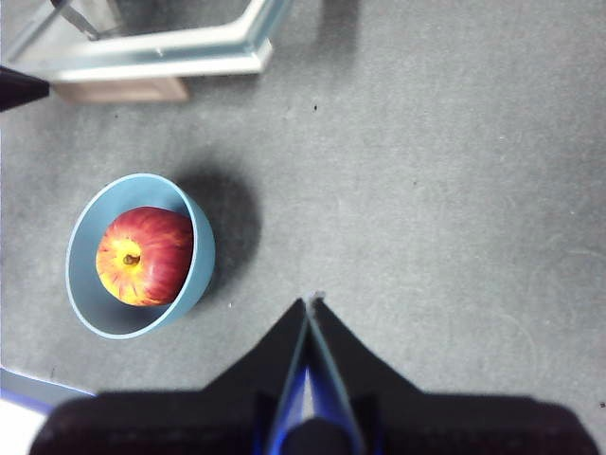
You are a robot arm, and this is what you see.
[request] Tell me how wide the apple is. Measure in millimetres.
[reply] 70
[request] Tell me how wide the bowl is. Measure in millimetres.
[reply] 123
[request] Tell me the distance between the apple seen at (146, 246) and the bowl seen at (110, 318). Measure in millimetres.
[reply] 76
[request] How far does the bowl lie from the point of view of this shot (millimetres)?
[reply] 328
